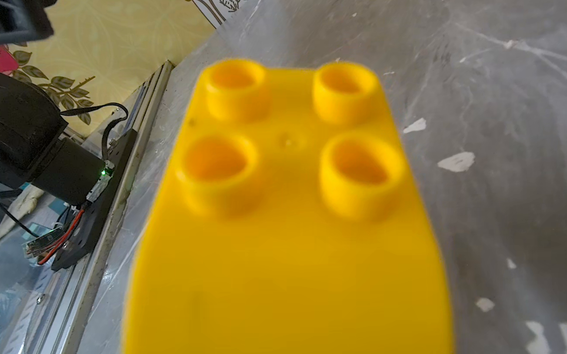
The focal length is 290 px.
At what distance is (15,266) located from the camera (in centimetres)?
42.6

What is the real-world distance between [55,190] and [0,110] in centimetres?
8.6

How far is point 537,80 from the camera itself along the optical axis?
11.8 cm

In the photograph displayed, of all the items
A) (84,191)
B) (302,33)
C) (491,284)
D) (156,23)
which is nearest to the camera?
(491,284)

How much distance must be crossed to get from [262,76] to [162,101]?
1.374ft

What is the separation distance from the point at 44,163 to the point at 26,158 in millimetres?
15

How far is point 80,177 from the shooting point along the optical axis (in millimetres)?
318

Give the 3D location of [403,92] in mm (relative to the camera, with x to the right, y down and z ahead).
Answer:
(63, -41, 157)

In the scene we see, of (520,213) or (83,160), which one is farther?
(83,160)

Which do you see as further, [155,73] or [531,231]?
[155,73]

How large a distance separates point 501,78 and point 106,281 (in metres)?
0.285

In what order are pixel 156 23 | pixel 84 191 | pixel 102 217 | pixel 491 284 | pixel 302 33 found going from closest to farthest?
pixel 491 284 → pixel 302 33 → pixel 102 217 → pixel 84 191 → pixel 156 23

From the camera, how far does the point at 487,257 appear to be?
9.5 centimetres

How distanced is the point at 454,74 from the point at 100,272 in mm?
296

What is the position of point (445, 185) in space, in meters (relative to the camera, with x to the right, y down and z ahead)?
(0.064, 0.003, 0.116)

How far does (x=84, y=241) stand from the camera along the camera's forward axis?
0.279m

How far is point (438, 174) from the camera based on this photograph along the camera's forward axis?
4.73 inches

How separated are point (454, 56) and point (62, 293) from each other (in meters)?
0.354

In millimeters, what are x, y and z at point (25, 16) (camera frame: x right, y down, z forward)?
(-75, -44, 88)

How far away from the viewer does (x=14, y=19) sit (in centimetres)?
9.1

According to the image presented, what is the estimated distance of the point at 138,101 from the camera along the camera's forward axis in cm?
51.5

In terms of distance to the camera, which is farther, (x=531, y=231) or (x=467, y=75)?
(x=467, y=75)

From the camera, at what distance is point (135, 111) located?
484 mm
